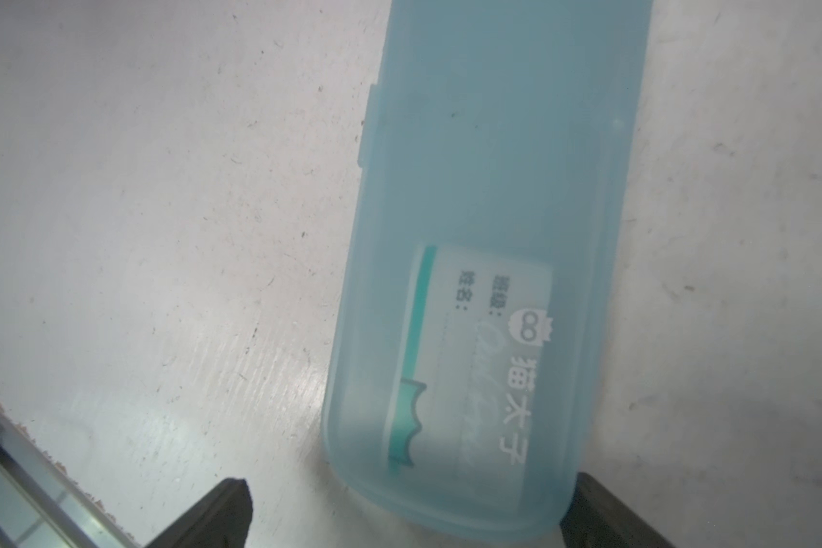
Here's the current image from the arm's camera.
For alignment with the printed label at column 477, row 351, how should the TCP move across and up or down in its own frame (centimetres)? right 2.7, up 2.8
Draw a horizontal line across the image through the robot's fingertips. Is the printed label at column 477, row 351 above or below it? above
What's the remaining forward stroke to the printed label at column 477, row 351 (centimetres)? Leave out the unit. 2.3
